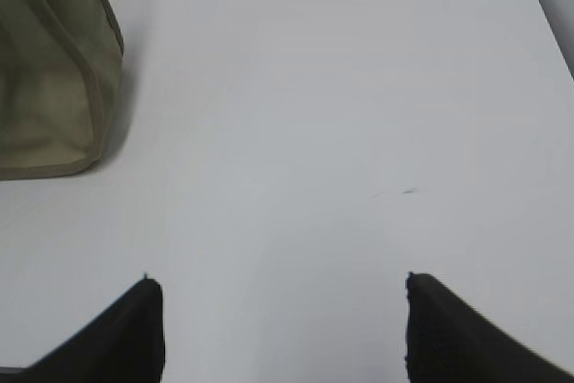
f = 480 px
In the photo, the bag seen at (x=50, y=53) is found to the left of the gripper.
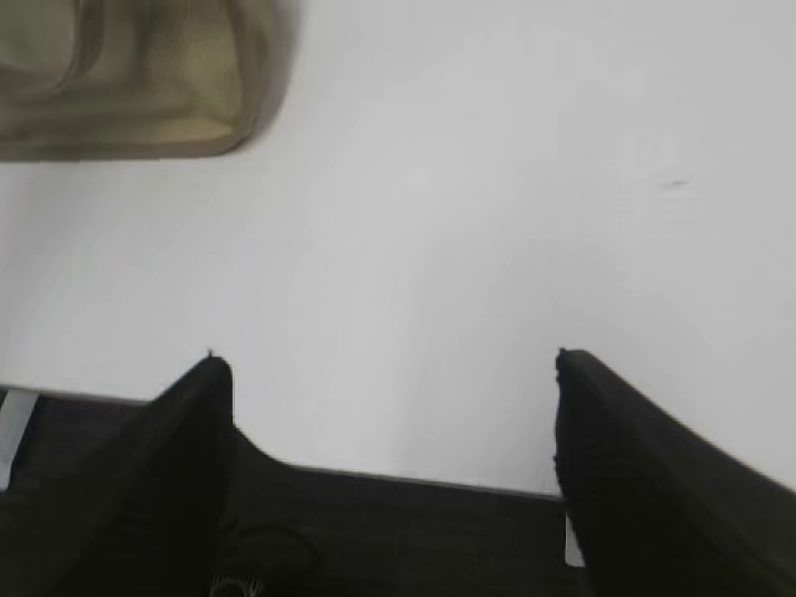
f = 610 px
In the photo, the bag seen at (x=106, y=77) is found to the left of the gripper.
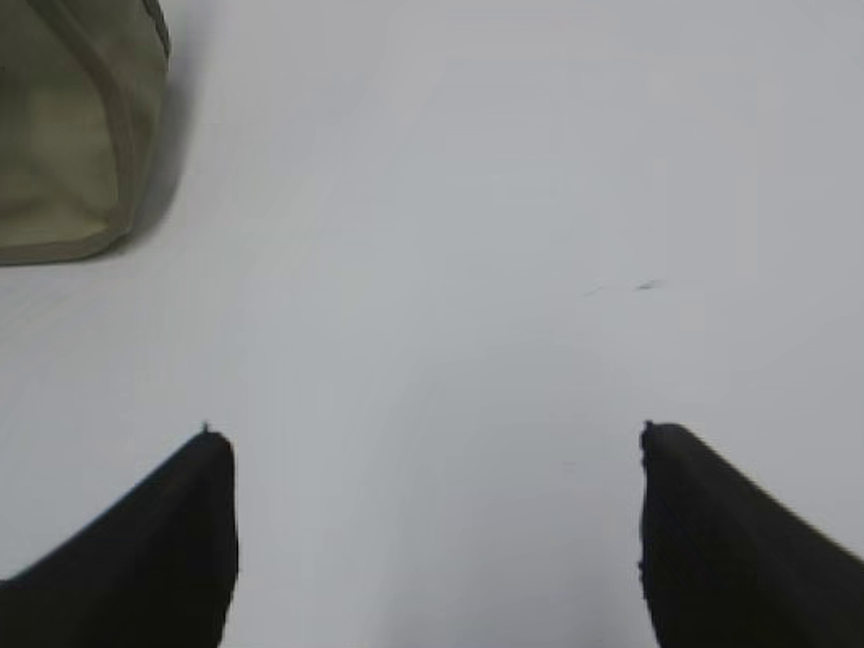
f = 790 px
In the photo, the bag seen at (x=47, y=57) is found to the left of the gripper.
